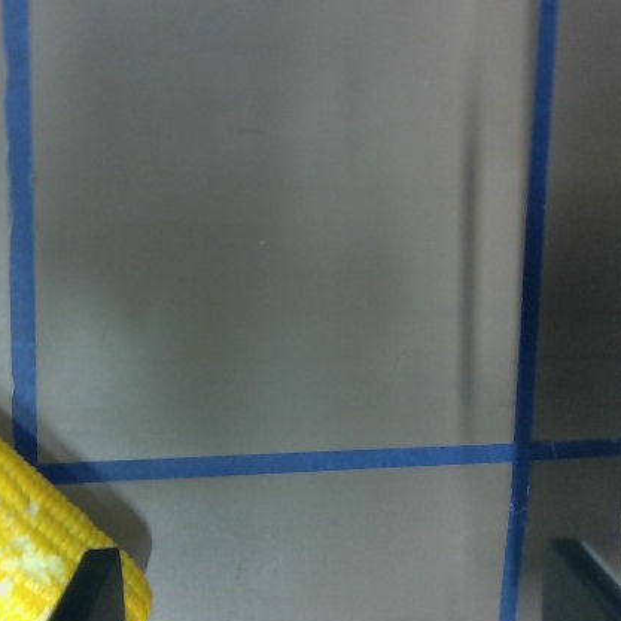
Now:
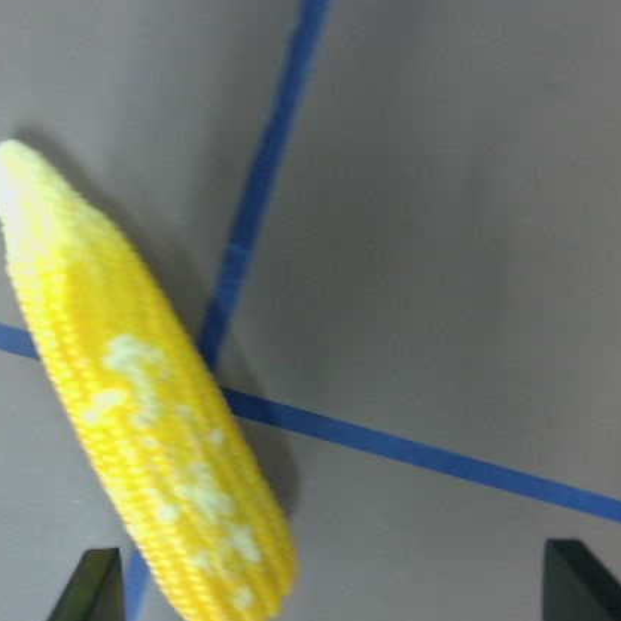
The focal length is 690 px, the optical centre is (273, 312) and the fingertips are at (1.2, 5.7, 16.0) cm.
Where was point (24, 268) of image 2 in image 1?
out of view
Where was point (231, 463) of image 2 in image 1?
[55, 527]
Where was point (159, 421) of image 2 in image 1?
out of view
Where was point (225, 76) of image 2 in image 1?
out of view
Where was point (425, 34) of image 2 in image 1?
[115, 123]
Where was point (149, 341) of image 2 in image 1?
out of view
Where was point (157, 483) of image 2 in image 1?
out of view
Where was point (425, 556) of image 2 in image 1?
[281, 549]
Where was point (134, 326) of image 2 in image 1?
out of view
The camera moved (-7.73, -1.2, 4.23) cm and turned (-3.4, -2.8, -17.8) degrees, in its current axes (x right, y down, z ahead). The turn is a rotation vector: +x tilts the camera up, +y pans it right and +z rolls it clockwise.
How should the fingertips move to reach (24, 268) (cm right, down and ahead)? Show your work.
Match in image 1: out of view, so can't triangulate
Depth by eye ≈ 21.7 cm
Right of the camera = (x − centre x) × depth ÷ focal length = (24 − 273) × 21.7 ÷ 690 = -7.8 cm
Down from the camera = (y − centre y) × depth ÷ focal length = (268 − 312) × 21.7 ÷ 690 = -1.4 cm
From the fingertips = (right, down, depth) − fingertips = (-7.8, -1.4, 21.7) − (1.2, 5.7, 16.0) = (-9.0, -7.1, 5.7) cm
Between the fingers? no
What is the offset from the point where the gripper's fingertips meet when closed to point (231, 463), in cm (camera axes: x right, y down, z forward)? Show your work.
Match in image 1: (55, 527)
Lens distortion: small
With the camera's turn undone = (55, 527) rotated by (3.4, 2.8, 17.8) degrees = (47, 411)
Parallax in x = 47 − 231 = -184 px
Pixels from centre = 47 − 273 = -226 px
Depth = (focal length × move right − pixels from centre × move ahead) ÷ parallax = (690 × (-7.73) − (-226) × 4.23) ÷ (-184) = (-5333.7 − (-955.98)) ÷ (-184) = -4377.72 ÷ (-184) = 23.8 cm
Right of the camera = (x − centre x) × depth ÷ focal length = (231 − 273) × 23.8 ÷ 690 = -1.4 cm
Down from the camera = (y − centre y) × depth ÷ focal length = (463 − 312) × 23.8 ÷ 690 = 5.2 cm
From the fingertips = (right, down, depth) − fingertips = (-1.4, 5.2, 23.8) − (1.2, 5.7, 16.0) = (-2.6, -0.5, 7.8) cm
Between the fingers? no
